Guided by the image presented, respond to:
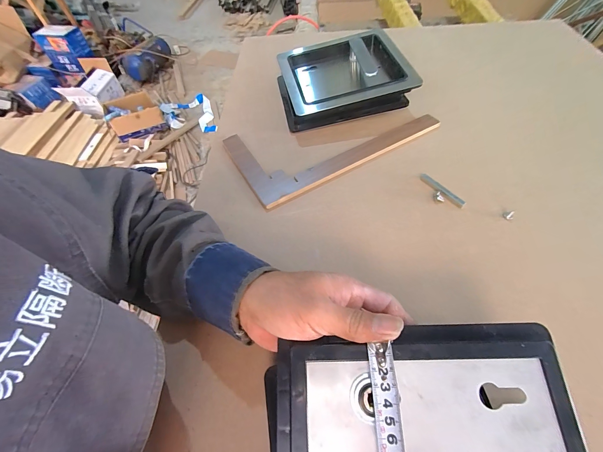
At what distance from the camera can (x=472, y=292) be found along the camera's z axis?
0.325 metres

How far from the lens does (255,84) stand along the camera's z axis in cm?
61.1

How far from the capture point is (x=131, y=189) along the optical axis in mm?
308

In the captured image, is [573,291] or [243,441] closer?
[243,441]

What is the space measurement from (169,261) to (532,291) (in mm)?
404

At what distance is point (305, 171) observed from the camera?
17.06 inches

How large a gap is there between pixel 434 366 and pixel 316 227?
8.64 inches

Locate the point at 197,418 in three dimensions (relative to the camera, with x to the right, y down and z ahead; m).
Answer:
(-0.100, 0.184, 0.264)

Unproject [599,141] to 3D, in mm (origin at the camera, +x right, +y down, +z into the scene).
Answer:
(520, -147, 480)

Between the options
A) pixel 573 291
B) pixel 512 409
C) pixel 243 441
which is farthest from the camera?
pixel 573 291

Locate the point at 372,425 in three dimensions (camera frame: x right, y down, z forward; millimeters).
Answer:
(49, 140, 193)

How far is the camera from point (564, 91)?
1.751 ft

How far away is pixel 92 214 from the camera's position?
0.818 feet

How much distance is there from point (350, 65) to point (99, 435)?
63.1cm

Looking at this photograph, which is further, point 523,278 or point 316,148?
point 316,148

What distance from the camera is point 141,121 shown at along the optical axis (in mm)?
2166

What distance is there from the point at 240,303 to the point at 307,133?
0.356 metres

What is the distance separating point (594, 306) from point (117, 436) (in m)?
0.470

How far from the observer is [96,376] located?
0.178 metres

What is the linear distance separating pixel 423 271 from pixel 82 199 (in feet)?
1.219

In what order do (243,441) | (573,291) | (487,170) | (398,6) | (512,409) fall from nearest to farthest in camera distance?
(512,409), (243,441), (573,291), (487,170), (398,6)

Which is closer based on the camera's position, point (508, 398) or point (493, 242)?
point (508, 398)

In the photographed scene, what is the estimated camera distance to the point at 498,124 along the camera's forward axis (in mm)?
509
